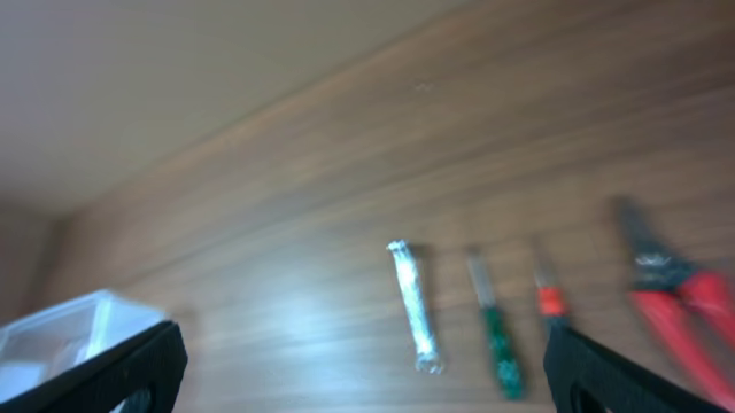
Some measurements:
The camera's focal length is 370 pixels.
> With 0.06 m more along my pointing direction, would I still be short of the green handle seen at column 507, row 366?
Yes
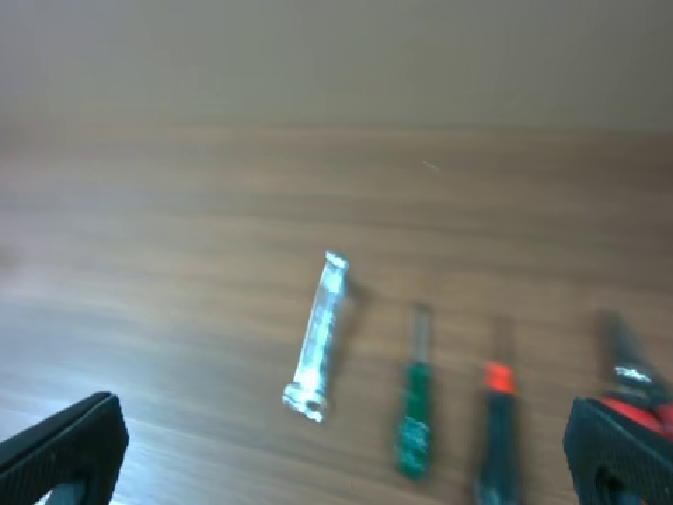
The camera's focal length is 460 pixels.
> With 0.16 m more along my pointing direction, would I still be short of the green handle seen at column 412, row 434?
No
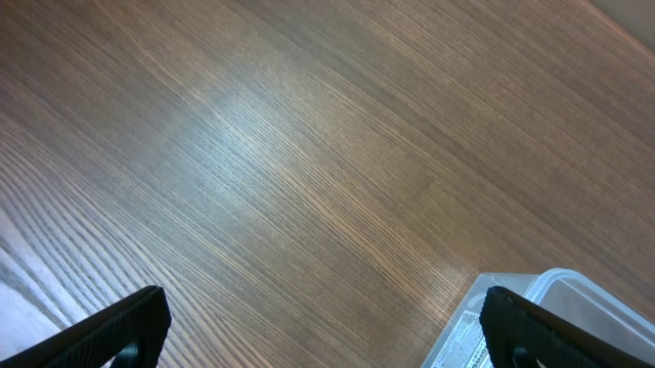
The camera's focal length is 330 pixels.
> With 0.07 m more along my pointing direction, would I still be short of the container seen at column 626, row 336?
Yes
